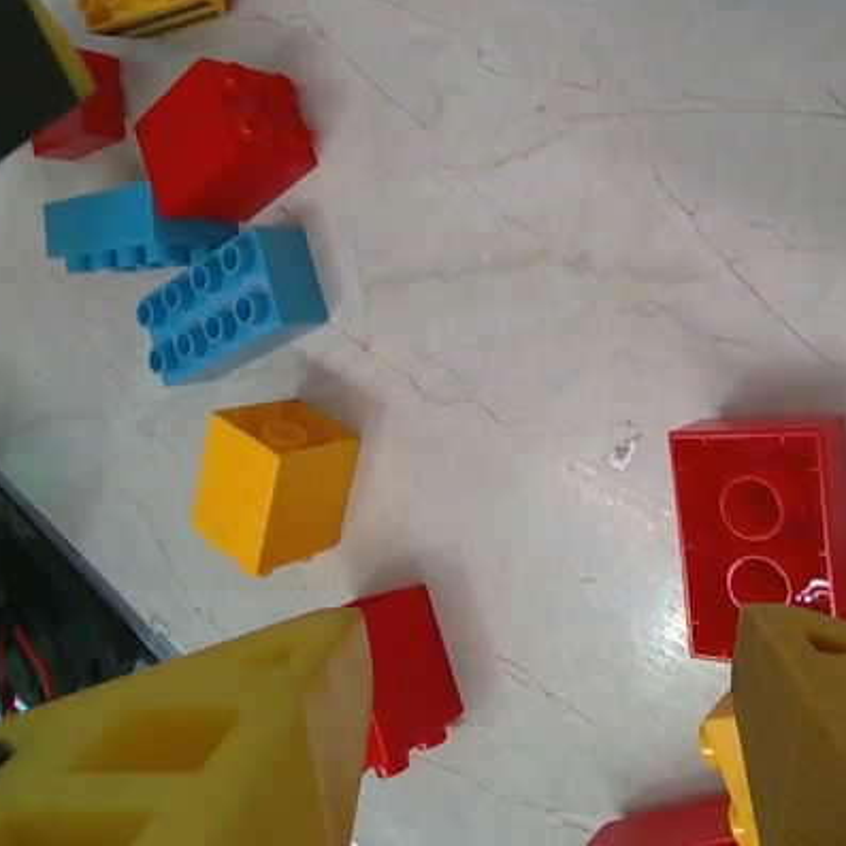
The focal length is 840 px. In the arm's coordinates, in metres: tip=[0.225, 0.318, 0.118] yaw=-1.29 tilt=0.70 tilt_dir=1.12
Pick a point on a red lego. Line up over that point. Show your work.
Red lego: pixel (761, 484)
Spot straight below the gripper: (775, 507)
Offset right in the picture ≈ -0.003 m
Offset up in the picture ≈ 0.004 m
Picture right, in the arm's axes = (cos(yaw), sin(yaw)) = (cos(-1.29), sin(-1.29)) = (0.277, -0.961)
Picture up, in the arm's axes = (-sin(yaw), cos(yaw)) = (0.961, 0.277)
Move = offset right × picture right + offset up × picture up = -0.003 × (0.277, -0.961) + 0.004 × (0.961, 0.277) = (0.003, 0.004) m
Goal = tip + move = (0.225, 0.318) + (0.003, 0.004) = (0.228, 0.322) m
Length of the move = √(0.003² + 0.004²) = 0.005 m
Lined up already (within 0.02 m)? 0.005 < 0.02, so yes
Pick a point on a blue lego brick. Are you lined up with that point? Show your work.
Blue lego brick: pixel (250, 297)
Spot straight below the gripper: (775, 507)
Offset right in the picture ≈ -0.152 m
Offset up in the picture ≈ 0.046 m
Picture right, in the arm's axes = (cos(yaw), sin(yaw)) = (cos(-1.29), sin(-1.29)) = (0.277, -0.961)
Picture up, in the arm's axes = (-sin(yaw), cos(yaw)) = (0.961, 0.277)
Move = offset right × picture right + offset up × picture up = -0.152 × (0.277, -0.961) + 0.046 × (0.961, 0.277) = (0.002, 0.159) m
Goal = tip + move = (0.225, 0.318) + (0.002, 0.159) = (0.227, 0.477) m
Length of the move = √(0.002² + 0.159²) = 0.159 m
Lined up (within 0.02 m)? 0.159 ≥ 0.02, so no
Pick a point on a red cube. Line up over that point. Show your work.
Red cube: pixel (92, 126)
Spot straight below the gripper: (775, 507)
Offset right in the picture ≈ -0.251 m
Offset up in the picture ≈ 0.112 m
Picture right, in the arm's axes = (cos(yaw), sin(yaw)) = (cos(-1.29), sin(-1.29)) = (0.277, -0.961)
Picture up, in the arm's axes = (-sin(yaw), cos(yaw)) = (0.961, 0.277)
Move = offset right × picture right + offset up × picture up = -0.251 × (0.277, -0.961) + 0.112 × (0.961, 0.277) = (0.038, 0.272) m
Goal = tip + move = (0.225, 0.318) + (0.038, 0.272) = (0.263, 0.590) m
Length of the move = √(0.038² + 0.272²) = 0.275 m
Lined up already (within 0.02 m)? 0.275 ≥ 0.02, so no
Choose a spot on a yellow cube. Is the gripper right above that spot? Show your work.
Yellow cube: pixel (278, 467)
Spot straight below the gripper: (775, 507)
Offset right in the picture ≈ -0.134 m
Offset up in the picture ≈ -0.002 m
Picture right, in the arm's axes = (cos(yaw), sin(yaw)) = (cos(-1.29), sin(-1.29)) = (0.277, -0.961)
Picture up, in the arm's axes = (-sin(yaw), cos(yaw)) = (0.961, 0.277)
Move = offset right × picture right + offset up × picture up = -0.134 × (0.277, -0.961) + (-0.002) × (0.961, 0.277) = (-0.039, 0.128) m
Goal = tip + move = (0.225, 0.318) + (-0.039, 0.128) = (0.186, 0.446) m
Length of the move = √((-0.039)² + 0.128²) = 0.134 m
Lined up (within 0.02 m)? 0.134 ≥ 0.02, so no
